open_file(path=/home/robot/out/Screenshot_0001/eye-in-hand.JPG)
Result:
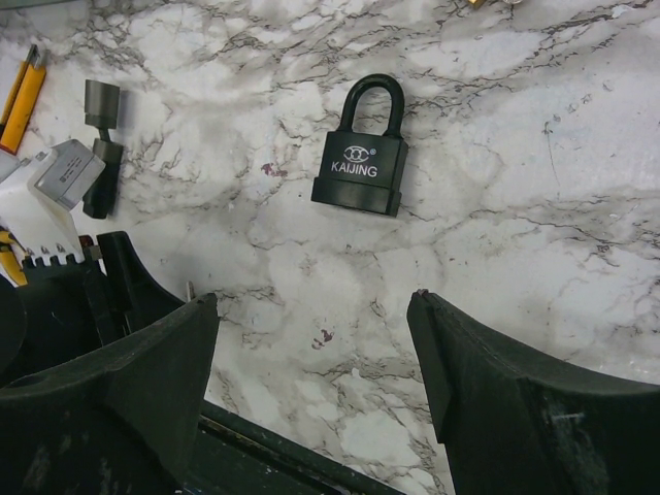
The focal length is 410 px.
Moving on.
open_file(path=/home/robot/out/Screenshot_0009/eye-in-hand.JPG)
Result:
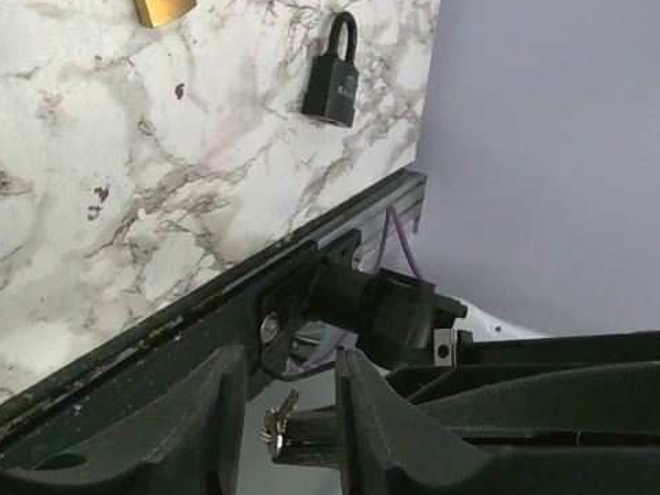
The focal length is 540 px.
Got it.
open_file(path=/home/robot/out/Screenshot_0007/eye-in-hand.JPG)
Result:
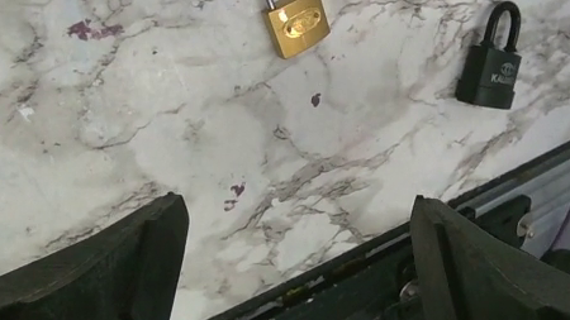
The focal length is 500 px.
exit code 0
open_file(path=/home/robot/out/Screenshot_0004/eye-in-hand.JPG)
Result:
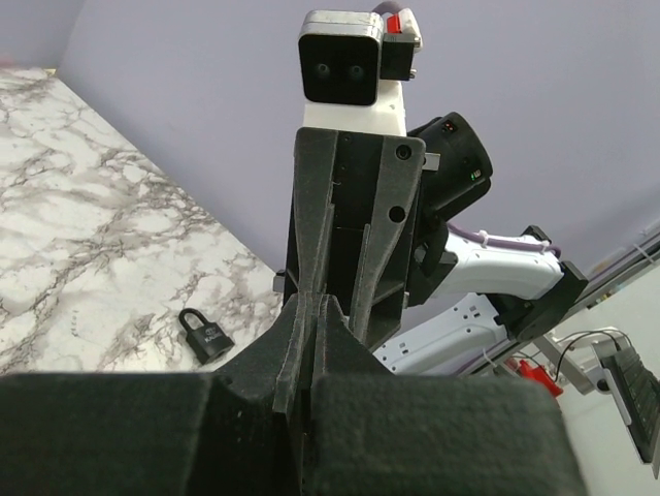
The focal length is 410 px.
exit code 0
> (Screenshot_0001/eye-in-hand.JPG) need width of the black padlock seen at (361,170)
Maybe 53mm.
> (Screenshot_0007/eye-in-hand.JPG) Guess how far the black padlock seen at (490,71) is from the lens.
Its depth is about 405mm.
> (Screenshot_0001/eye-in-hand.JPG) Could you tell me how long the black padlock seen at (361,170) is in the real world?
It's 88mm long.
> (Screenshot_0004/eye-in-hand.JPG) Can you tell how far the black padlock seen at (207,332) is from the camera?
Depth: 586mm.
